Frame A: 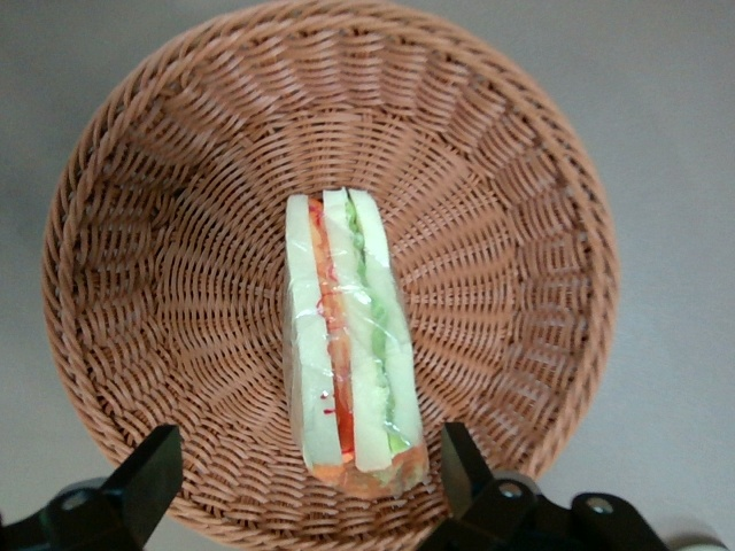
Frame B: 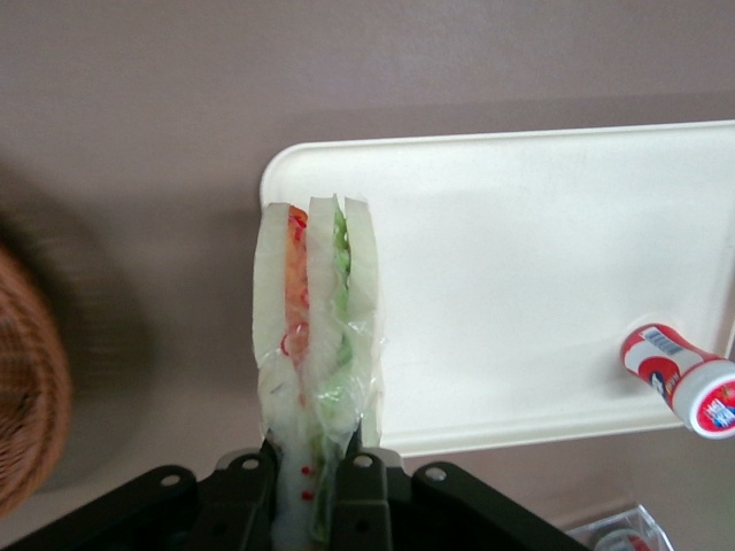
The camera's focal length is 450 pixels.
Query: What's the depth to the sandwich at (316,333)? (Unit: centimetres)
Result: The camera's distance to the sandwich at (316,333) comes out to 13.8 cm.
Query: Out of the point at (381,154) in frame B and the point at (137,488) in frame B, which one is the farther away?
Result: Comparing how far the point at (381,154) in frame B and the point at (137,488) in frame B are from the camera, the farther is the point at (381,154) in frame B.
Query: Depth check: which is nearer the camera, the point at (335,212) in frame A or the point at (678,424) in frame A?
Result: Between the point at (335,212) in frame A and the point at (678,424) in frame A, the one more in the foreground is the point at (335,212) in frame A.
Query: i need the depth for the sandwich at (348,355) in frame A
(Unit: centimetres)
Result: The distance from the camera to the sandwich at (348,355) in frame A is 17.9 cm.
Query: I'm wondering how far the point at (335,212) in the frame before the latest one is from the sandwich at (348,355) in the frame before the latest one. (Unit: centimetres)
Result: The point at (335,212) in the frame before the latest one lies at a distance from the sandwich at (348,355) in the frame before the latest one of about 8.2 cm.
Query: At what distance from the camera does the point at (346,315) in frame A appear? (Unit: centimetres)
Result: Seen from the camera, the point at (346,315) in frame A lies at a depth of 19.2 cm.
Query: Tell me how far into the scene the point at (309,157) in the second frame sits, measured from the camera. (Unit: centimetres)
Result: The distance between the lens and the point at (309,157) in the second frame is 30.1 cm.
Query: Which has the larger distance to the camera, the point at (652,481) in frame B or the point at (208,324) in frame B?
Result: Given the point at (652,481) in frame B and the point at (208,324) in frame B, the farther one from the lens is the point at (652,481) in frame B.
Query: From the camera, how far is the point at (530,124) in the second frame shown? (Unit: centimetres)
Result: Along the camera's viewing axis, the point at (530,124) in the second frame shown is 30.9 cm out.
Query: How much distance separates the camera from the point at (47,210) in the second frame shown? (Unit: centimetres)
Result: The range from the camera to the point at (47,210) in the second frame shown is 30.1 cm.
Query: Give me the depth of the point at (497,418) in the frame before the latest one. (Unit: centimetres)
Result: The camera sees the point at (497,418) in the frame before the latest one at a depth of 26.4 cm.
